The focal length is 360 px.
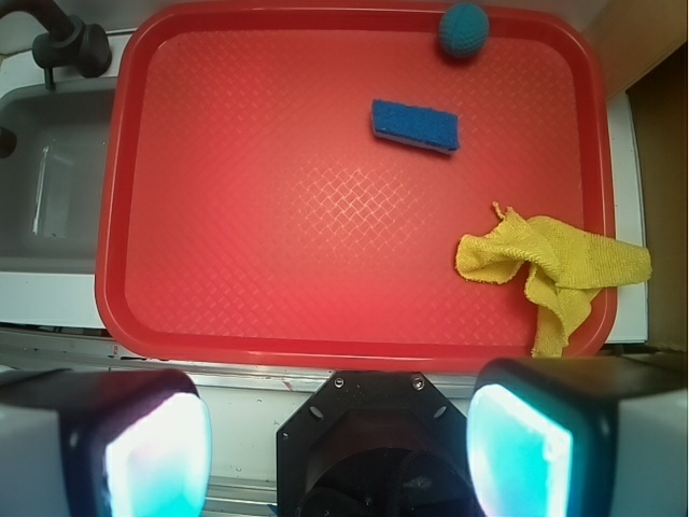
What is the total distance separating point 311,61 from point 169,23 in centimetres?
14.7

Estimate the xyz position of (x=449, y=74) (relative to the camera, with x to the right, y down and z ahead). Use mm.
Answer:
(114, -176, 323)

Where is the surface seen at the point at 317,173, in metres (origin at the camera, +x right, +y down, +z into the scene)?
(-0.009, -0.080, 0.318)

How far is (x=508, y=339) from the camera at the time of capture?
304 mm

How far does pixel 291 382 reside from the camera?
0.31 metres

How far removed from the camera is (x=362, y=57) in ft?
1.07

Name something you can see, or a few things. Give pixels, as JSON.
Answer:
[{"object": "red tray", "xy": [113, 215]}]

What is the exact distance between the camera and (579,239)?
0.946ft

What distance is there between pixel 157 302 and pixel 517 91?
38.4cm

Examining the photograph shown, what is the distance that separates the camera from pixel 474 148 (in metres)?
0.32

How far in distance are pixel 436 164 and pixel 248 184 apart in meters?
0.17

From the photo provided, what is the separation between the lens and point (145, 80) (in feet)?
1.09

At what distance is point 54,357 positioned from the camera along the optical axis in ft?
1.07

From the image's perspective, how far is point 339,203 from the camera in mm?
315
